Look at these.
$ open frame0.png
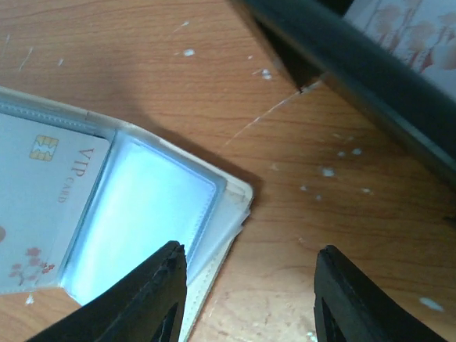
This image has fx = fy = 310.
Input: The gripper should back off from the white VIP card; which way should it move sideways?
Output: right
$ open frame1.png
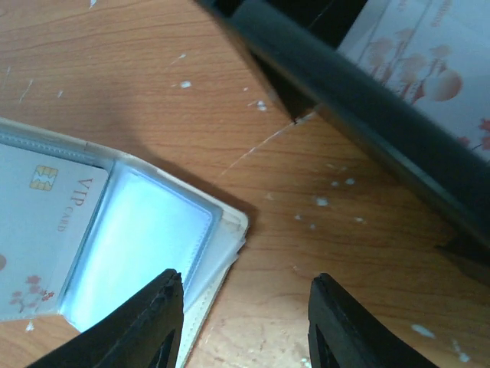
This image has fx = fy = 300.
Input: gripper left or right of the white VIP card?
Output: right
